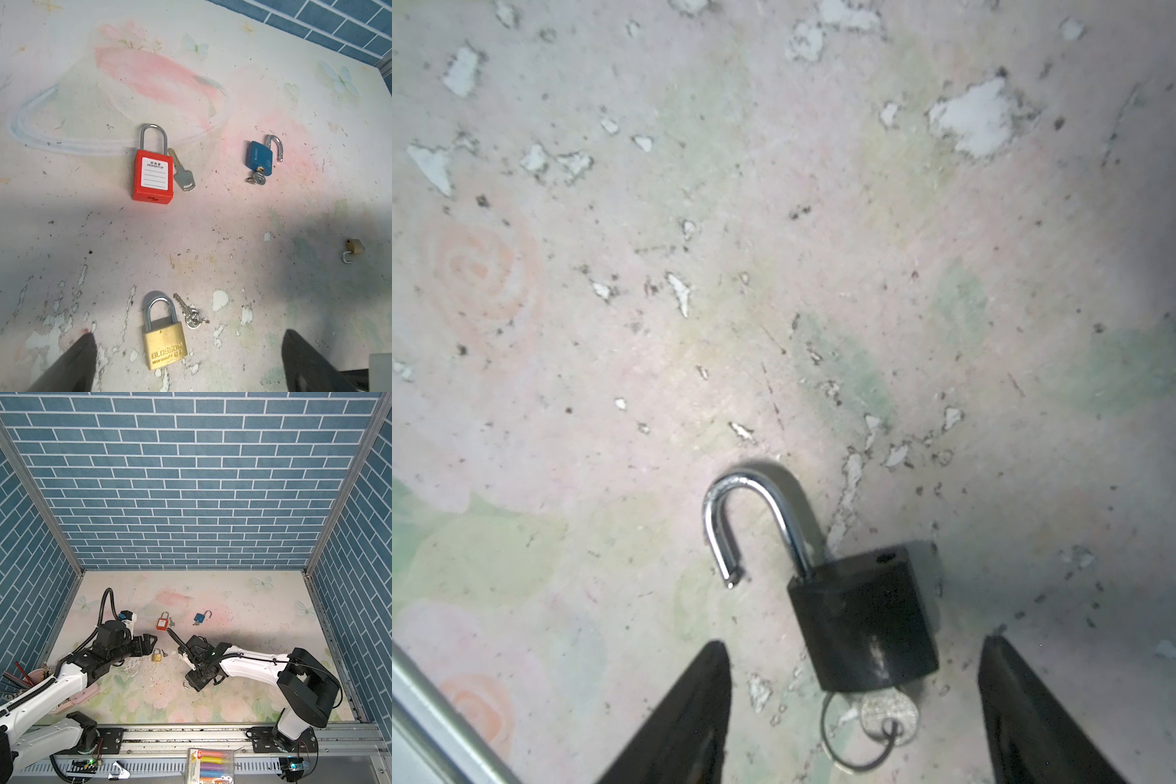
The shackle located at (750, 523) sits 0.043 m from the gripper's fingertips.
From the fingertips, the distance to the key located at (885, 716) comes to 0.043 m.
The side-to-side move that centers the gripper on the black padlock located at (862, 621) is 0.005 m right.
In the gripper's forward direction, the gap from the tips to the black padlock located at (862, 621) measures 0.012 m.
